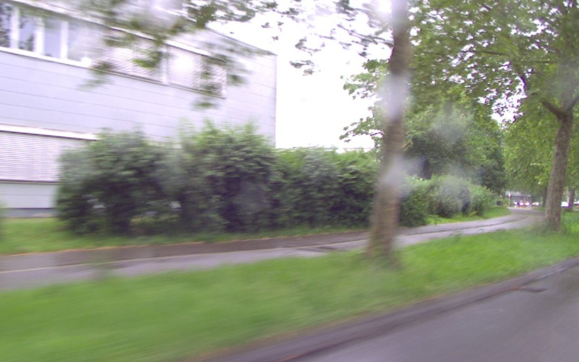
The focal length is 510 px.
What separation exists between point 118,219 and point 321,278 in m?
7.18

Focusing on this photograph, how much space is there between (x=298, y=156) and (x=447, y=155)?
92.5 feet

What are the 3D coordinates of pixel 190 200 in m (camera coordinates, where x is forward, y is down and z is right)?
(14.91, 0.54, -2.94)

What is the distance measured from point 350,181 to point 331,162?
3.77ft

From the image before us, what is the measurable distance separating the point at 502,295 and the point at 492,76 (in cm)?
1812

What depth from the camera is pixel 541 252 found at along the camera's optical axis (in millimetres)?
13190

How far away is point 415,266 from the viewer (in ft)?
32.8

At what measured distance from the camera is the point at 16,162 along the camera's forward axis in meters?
18.8

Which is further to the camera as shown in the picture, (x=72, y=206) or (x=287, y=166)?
(x=287, y=166)

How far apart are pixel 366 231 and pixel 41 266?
607cm

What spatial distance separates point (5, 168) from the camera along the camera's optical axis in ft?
60.7

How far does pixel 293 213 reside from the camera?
1886 cm

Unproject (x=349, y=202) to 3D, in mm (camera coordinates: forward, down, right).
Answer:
(22047, 864, 2455)

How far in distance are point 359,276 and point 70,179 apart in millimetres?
8316

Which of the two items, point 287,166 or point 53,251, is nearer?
point 53,251

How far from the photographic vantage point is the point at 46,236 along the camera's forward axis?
12.5 meters

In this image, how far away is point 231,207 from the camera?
57.0 feet

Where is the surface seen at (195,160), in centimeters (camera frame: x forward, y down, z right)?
(1539, -60, -286)

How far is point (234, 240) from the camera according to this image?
50.9 ft

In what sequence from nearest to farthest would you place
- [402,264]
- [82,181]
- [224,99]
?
[402,264] < [82,181] < [224,99]

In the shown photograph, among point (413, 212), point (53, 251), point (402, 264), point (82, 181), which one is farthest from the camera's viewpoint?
point (413, 212)

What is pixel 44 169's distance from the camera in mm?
19679

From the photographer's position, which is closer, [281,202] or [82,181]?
[82,181]
